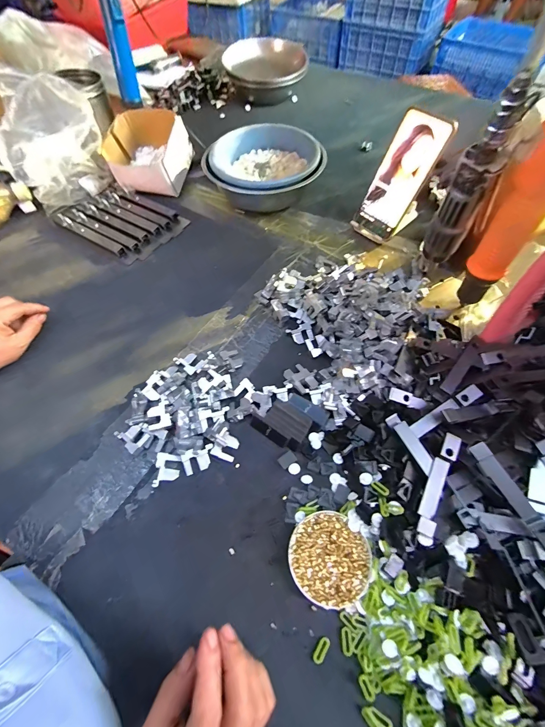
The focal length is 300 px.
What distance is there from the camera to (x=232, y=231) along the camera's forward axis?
56.1 cm

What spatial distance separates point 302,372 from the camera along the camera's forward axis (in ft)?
1.284

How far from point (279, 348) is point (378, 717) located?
364 mm

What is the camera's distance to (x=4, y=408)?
0.383 metres

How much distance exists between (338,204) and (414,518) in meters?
0.566

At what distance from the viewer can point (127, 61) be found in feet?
2.095

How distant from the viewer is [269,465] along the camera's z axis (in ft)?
1.124

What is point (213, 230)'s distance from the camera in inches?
22.15

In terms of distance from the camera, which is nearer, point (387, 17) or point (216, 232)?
point (216, 232)

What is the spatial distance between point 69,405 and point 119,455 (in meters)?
0.103

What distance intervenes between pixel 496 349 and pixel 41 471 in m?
0.537

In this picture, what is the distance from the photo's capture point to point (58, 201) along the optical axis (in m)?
0.590

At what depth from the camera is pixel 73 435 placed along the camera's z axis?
1.190 feet

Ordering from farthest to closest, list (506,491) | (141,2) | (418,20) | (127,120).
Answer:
(418,20), (141,2), (127,120), (506,491)

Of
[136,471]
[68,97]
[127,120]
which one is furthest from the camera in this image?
[127,120]

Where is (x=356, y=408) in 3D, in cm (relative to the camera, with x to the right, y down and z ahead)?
(9.7, 5.1, 34.7)

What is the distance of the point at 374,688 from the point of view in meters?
0.246

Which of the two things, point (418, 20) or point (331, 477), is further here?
point (418, 20)

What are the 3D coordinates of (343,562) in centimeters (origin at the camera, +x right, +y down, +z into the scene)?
(6.7, 18.6, 28.2)

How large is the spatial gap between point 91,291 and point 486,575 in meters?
0.611

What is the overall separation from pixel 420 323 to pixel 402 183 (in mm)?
227

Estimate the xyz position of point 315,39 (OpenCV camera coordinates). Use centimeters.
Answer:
(27.8, -208.8, 195.5)

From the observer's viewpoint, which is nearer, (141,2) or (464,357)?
(464,357)
